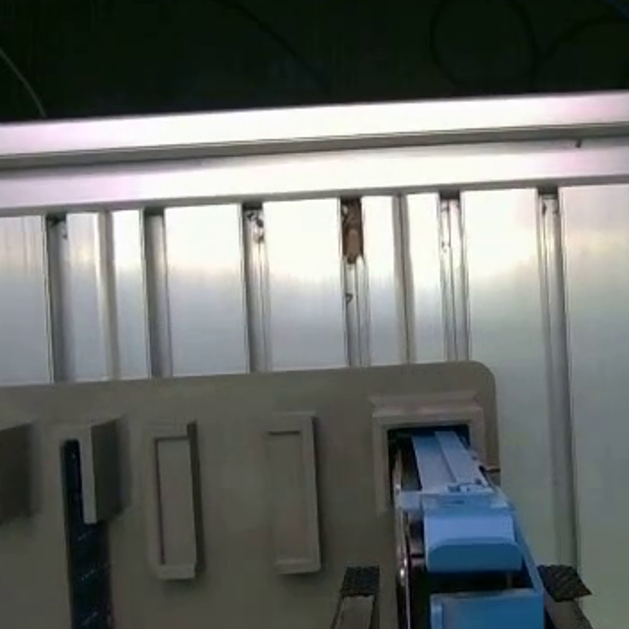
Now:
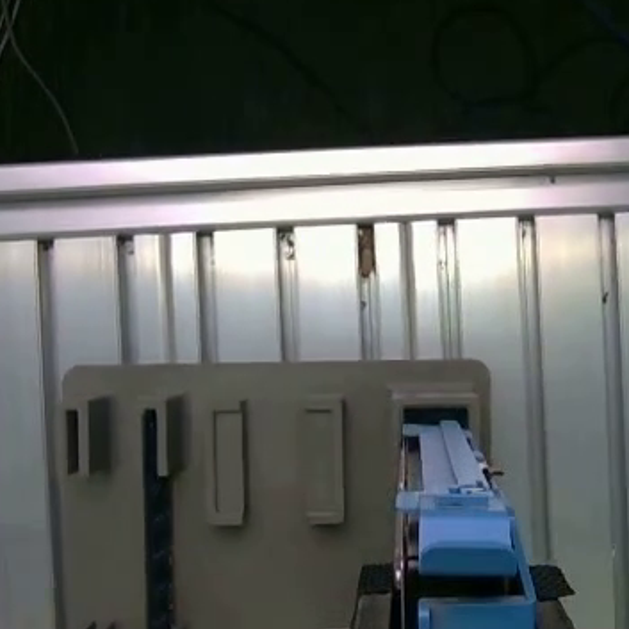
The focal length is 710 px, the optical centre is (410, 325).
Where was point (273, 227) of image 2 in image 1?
[237, 202]
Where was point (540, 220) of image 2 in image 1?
[565, 191]
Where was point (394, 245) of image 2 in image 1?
[387, 223]
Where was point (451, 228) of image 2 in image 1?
[456, 203]
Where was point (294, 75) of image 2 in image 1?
[283, 59]
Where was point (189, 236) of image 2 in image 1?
[135, 214]
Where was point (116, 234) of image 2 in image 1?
[45, 213]
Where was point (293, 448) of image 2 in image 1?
[263, 475]
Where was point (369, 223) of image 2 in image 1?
[356, 197]
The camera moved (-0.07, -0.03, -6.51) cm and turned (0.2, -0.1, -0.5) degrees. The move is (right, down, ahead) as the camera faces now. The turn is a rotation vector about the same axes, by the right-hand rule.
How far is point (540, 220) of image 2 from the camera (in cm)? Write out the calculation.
In image 1: (565, 191)
Lens distortion: small
Without the rotation = (565, 191) rotated by (-0.2, 0.1, 0.5) degrees = (567, 195)
Shift in x = 567 - 540 = 27 px
Pixels from centre = 567 - 410 = 157 px
Depth = (focal length × move right - pixels from centre × move ahead) / shift = (710 × (-0.07) - 157 × (-6.51)) / 27 = (-49.7 - (-1022.07)) / 27 = 972.37 / 27 = 36.0 cm
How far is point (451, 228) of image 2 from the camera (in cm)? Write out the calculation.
In image 1: (456, 203)
Lens distortion: small
Without the rotation = (456, 203) rotated by (-0.2, 0.1, 0.5) degrees = (458, 206)
Shift in y = 206 - 228 = -22 px
Pixels from centre = 206 - 325 = -119 px
Depth = (focal length × move down - pixels from centre × move ahead) / shift = (710 × (-0.03) - (-119) × (-6.51)) / (-22) = (-21.3 - 774.69) / (-22) = -795.99 / (-22) = 36.2 cm
